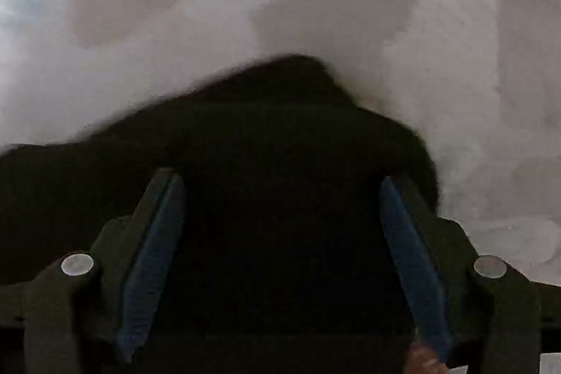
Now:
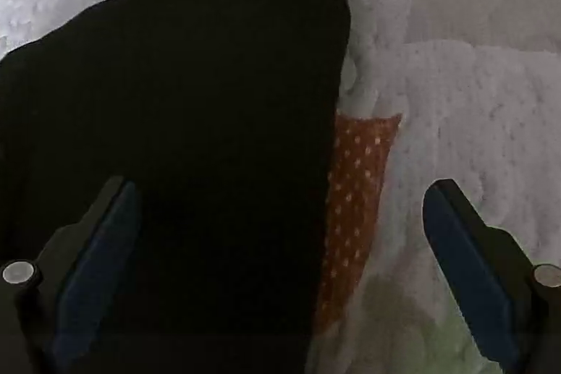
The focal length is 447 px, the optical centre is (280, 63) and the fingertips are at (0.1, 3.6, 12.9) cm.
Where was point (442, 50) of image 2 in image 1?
[523, 231]
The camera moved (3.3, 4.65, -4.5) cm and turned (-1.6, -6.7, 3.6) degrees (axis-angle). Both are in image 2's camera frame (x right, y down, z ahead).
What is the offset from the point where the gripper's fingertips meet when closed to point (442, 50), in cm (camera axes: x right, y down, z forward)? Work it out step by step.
In image 1: (523, 231)
Lens distortion: too large to triangulate
Depth by eye ≈ 15.3 cm
Right of the camera ≈ 5.8 cm
Down from the camera ≈ -0.5 cm
Offset = (right, down, depth) - fingertips = (5.8, -0.5, 15.3) - (0.1, 3.6, 12.9) = (5.7, -4.1, 2.4) cm
Between the fingers? no
